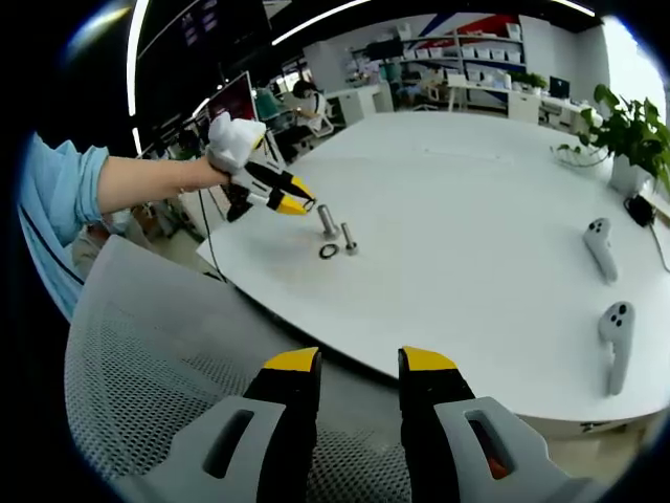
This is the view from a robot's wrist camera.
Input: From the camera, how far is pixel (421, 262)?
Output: about 31.9 centimetres
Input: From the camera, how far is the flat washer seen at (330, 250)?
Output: about 39.0 centimetres
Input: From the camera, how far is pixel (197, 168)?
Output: about 25.5 centimetres
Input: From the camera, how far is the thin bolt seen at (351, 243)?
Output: about 36.4 centimetres
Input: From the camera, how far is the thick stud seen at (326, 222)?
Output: about 39.0 centimetres
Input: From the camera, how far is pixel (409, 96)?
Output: about 364.4 centimetres
